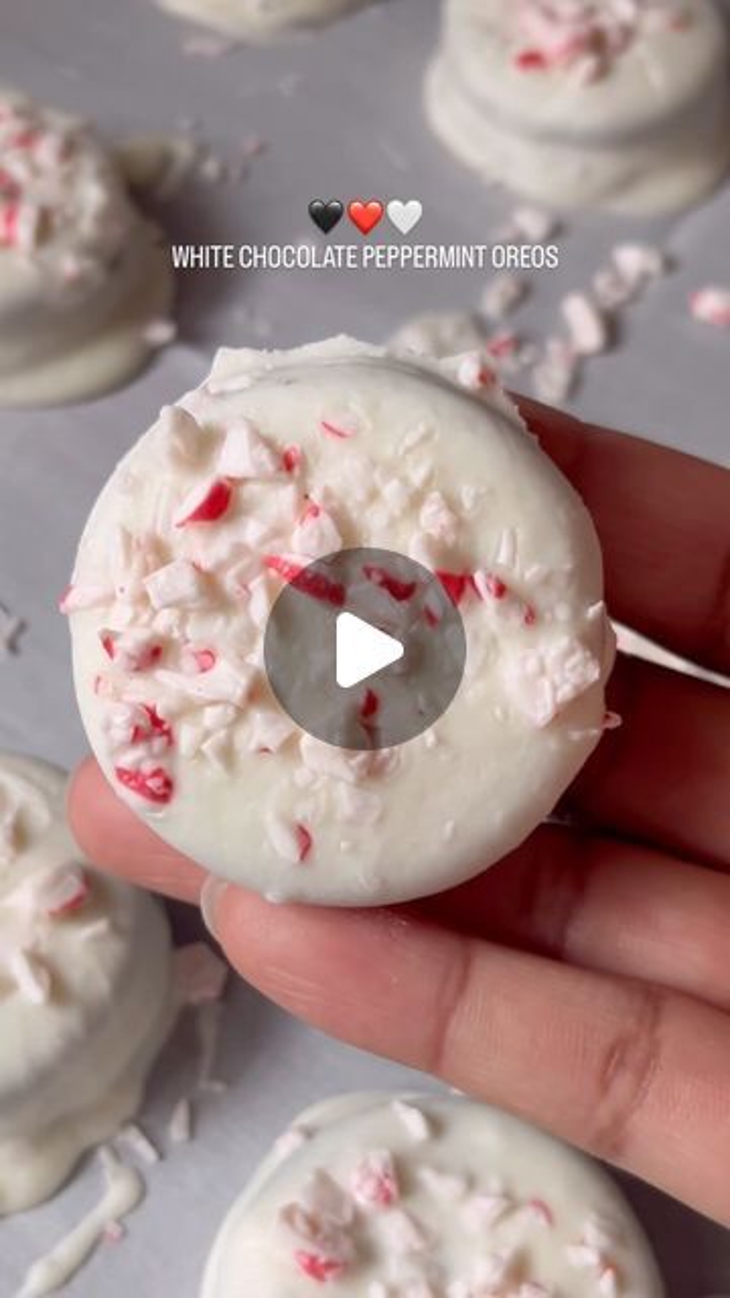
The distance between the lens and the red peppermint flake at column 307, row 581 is 22.4cm.
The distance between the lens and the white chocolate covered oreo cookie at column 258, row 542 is 22.3cm.
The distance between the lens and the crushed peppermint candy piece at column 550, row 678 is 22.3cm.
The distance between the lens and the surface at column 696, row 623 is 28.0cm.
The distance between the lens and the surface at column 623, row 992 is 24.1cm.
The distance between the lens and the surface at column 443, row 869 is 22.7cm.
